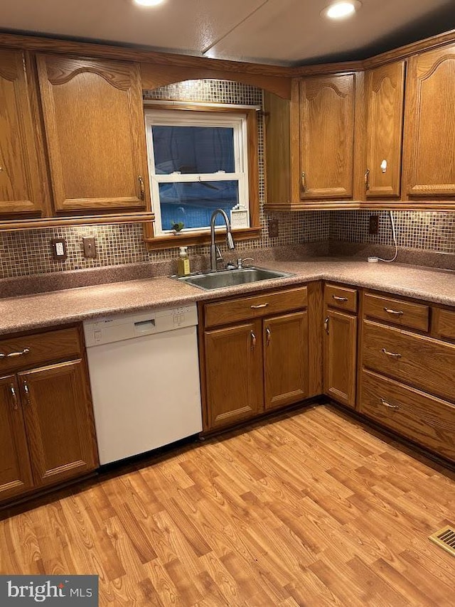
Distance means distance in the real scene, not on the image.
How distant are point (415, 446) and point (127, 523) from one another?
157 cm

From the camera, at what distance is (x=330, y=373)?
298 centimetres

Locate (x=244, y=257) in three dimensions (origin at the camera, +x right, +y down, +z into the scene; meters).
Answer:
(0.12, -0.33, 3.27)

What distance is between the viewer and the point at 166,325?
2408 millimetres

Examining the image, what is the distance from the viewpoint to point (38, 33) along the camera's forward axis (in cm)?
218

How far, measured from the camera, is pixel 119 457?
95.0 inches

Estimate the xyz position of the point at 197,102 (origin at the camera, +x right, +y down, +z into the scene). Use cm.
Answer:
(-19, -127, 290)

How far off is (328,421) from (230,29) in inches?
89.5

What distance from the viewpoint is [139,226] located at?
113 inches

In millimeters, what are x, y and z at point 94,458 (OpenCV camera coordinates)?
(-678, 790, 2344)

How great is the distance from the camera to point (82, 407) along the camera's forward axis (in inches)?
89.0

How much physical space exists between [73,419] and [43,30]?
1.85 metres

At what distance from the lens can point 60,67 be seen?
7.25 ft

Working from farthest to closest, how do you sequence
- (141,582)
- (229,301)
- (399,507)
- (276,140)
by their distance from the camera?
1. (276,140)
2. (229,301)
3. (399,507)
4. (141,582)

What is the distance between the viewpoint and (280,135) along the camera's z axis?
3.05m

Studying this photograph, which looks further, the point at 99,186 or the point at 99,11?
the point at 99,186

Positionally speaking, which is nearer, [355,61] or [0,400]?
[0,400]

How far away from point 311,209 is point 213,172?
2.34 ft

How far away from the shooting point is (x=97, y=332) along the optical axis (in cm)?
222

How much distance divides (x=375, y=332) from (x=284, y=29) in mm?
1673

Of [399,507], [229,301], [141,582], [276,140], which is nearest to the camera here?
[141,582]

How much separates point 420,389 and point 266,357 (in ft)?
2.86
